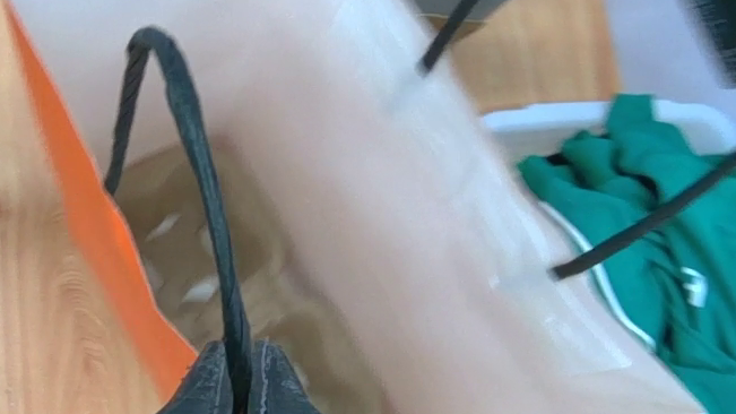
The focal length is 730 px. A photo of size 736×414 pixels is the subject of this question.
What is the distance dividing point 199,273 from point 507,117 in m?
0.260

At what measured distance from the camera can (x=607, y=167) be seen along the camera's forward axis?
0.551 meters

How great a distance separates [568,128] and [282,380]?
1.681ft

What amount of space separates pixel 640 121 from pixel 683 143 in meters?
0.034

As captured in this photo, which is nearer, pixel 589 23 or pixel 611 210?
pixel 611 210

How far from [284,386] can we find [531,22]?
0.685 meters

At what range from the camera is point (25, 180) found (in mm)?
496

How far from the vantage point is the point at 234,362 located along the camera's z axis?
124 mm

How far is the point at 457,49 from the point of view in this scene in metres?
0.697

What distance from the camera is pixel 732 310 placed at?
0.488m

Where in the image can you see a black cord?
(198, 146)

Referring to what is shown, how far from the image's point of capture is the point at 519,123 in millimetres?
567

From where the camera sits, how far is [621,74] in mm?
776

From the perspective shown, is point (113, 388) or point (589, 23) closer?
point (113, 388)

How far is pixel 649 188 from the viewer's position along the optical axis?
0.536 metres

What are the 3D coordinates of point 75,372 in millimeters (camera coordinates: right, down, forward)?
(-204, 115, 477)

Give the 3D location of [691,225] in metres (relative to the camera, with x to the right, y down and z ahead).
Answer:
(0.201, 0.014, 0.504)

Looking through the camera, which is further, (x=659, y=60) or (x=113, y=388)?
(x=659, y=60)
